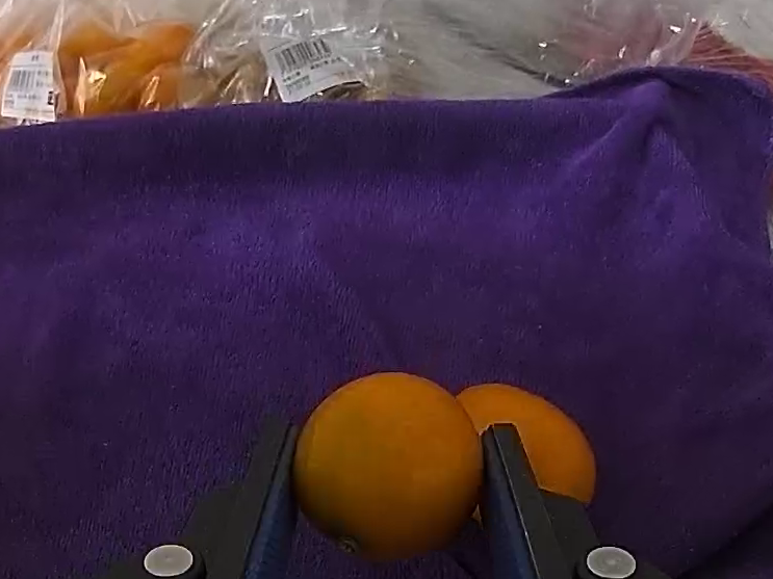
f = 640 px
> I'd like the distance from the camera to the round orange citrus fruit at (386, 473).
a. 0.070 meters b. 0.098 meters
b. 0.098 meters
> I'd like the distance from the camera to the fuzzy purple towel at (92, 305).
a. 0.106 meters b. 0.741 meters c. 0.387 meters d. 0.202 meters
d. 0.202 meters
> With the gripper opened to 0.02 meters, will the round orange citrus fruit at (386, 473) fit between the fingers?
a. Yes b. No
b. No
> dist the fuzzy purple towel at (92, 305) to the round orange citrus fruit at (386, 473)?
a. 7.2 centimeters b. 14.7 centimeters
b. 14.7 centimeters
